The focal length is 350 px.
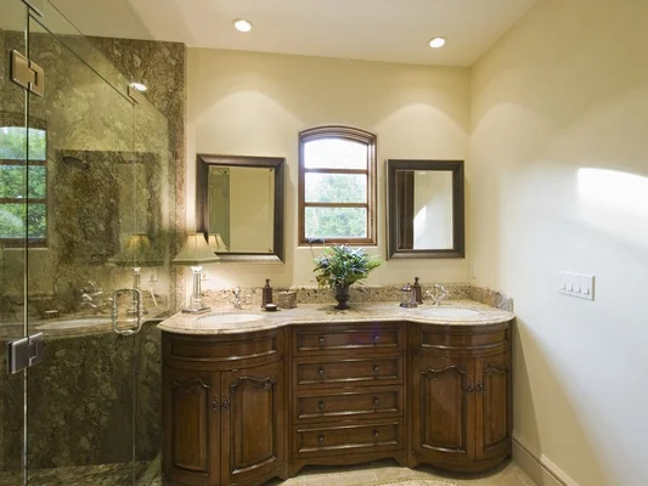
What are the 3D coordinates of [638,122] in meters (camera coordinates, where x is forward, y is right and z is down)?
(1.39, 1.30, -0.50)

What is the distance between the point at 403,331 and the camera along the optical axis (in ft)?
6.92

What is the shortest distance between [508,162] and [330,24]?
4.82 feet

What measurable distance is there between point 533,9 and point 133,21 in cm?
248

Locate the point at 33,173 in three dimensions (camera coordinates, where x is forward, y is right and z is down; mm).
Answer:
(1662, -1356, -327)

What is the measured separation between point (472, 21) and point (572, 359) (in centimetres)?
208

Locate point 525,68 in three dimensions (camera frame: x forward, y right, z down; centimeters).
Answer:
(209, 124, -107)

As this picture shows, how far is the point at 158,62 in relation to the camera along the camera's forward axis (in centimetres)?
244

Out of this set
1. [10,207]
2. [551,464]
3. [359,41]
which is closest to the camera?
[10,207]

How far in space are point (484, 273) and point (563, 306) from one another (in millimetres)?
745

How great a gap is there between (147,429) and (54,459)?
1.61 feet

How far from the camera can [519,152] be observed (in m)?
2.14

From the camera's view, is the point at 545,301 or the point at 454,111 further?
the point at 454,111

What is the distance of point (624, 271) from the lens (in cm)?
146

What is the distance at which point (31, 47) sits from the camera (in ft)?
4.93

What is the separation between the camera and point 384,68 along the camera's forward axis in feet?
8.75

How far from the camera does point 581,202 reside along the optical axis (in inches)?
66.3

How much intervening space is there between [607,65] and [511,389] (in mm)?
1860

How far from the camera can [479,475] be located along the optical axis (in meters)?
2.05

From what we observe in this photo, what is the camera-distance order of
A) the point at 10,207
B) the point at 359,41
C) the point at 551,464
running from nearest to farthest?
the point at 10,207 → the point at 551,464 → the point at 359,41

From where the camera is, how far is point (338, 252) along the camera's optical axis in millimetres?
2396

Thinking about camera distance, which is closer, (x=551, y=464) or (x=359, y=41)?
(x=551, y=464)

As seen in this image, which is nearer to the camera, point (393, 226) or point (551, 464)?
point (551, 464)
